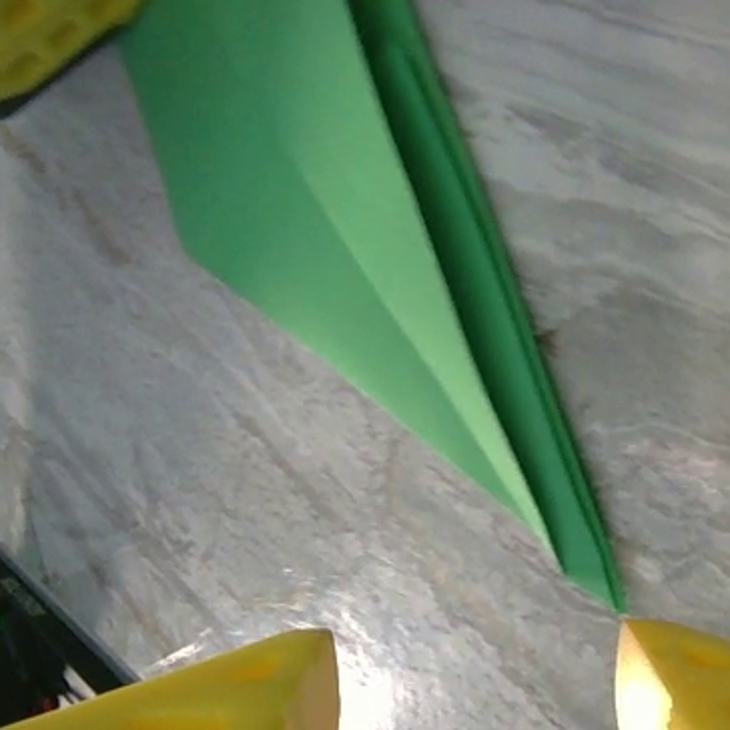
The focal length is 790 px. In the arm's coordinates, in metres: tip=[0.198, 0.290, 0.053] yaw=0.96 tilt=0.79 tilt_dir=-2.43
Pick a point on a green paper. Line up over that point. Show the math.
Green paper: pixel (321, 183)
Spot straight below the gripper: (652, 546)
Error right in the image ≈ -0.070 m
Error up in the image ≈ 0.053 m
Image right, in the arm's axes = (cos(yaw), sin(yaw)) = (cos(0.96), sin(0.96)) = (0.574, 0.819)
Image up, in the arm's axes = (-sin(yaw), cos(yaw)) = (-0.819, 0.574)
Move = error right * image right + error up * image up = -0.070 * (0.574, 0.819) + 0.053 * (-0.819, 0.574) = (-0.084, -0.027) m
Target = tip + move = (0.198, 0.290) + (-0.084, -0.027) = (0.114, 0.263) m
Length of the move = sqrt((-0.084)^2 + (-0.027)^2) = 0.088 m
Lined up before moving (within 0.02 m)? 0.088 >= 0.02, so no
